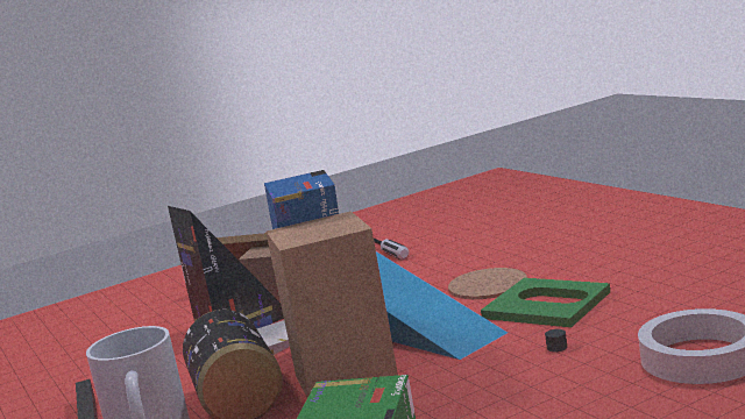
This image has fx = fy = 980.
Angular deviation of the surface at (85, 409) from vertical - 90 deg
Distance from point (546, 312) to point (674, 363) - 184mm
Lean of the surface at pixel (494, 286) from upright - 90 deg
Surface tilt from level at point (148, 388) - 90 deg
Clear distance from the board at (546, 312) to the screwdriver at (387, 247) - 204mm
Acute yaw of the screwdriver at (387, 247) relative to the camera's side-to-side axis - 65 deg
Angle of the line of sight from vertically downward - 76 deg
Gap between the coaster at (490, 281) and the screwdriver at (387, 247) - 120mm
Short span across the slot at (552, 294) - 36mm
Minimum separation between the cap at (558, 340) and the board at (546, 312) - 37mm
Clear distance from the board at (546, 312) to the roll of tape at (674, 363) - 90mm
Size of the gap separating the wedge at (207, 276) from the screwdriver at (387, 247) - 179mm
